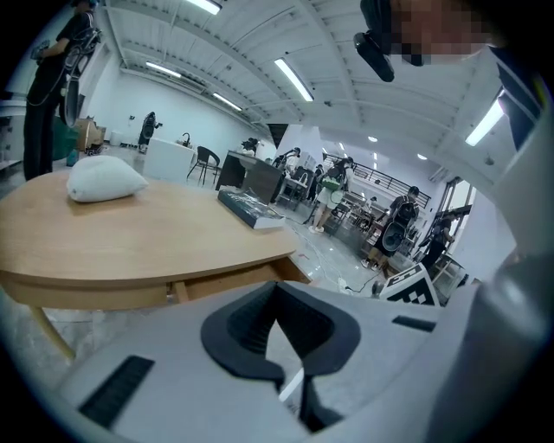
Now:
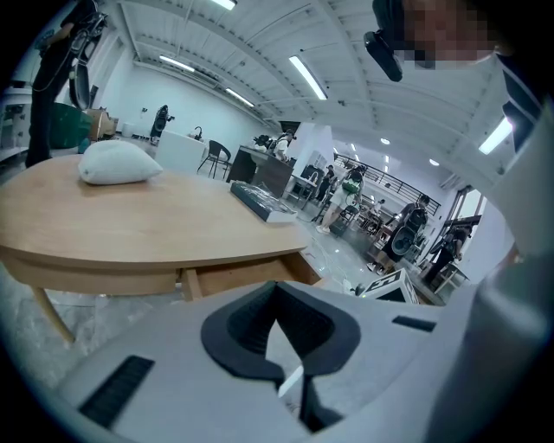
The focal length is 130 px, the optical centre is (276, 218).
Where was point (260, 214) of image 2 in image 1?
[248, 221]
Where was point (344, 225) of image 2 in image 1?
[337, 224]
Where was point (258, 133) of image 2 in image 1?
[246, 137]
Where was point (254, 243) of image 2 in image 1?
[242, 252]
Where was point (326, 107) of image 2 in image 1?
[313, 108]
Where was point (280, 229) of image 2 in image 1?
[267, 235]
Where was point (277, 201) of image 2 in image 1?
[265, 206]
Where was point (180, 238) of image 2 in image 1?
[168, 252]
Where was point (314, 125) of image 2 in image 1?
[302, 127]
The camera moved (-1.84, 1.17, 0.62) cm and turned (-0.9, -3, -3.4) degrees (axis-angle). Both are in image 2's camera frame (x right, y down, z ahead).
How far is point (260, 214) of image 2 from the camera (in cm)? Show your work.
Same point in image 1: (248, 221)
Lens distortion: small
Without the rotation = (248, 221) rotated by (0.9, 3, 3.4) degrees = (255, 217)
Disparity in x = 255 - 260 = -5 px, too small to triangulate
Depth ≈ 42.3 cm
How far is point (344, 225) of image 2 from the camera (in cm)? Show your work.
Same point in image 1: (337, 224)
Lens distortion: too large to triangulate
Depth ≈ 292.0 cm
